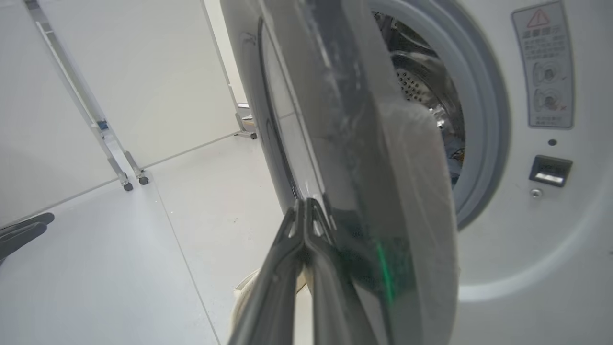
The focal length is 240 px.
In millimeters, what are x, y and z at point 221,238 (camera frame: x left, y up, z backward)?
(314, -260, -906)

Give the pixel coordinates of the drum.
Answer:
(421, 86)

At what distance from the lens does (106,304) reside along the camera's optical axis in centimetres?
73.1

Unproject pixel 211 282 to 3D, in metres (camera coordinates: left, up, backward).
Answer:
(0.286, -0.347, -0.727)

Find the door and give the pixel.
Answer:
(345, 143)

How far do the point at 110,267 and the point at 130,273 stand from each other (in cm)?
11.6

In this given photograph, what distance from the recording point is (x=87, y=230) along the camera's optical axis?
43.80 inches

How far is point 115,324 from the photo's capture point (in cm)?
65.9

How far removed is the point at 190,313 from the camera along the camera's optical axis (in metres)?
0.660

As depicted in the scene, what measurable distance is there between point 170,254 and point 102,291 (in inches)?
9.18

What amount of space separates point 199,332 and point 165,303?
0.180 meters

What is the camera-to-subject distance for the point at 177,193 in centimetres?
129.7

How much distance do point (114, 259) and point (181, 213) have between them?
308 mm

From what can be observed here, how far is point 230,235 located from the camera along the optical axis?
90.4 centimetres

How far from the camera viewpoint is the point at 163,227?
1054 mm

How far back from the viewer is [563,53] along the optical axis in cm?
12.8
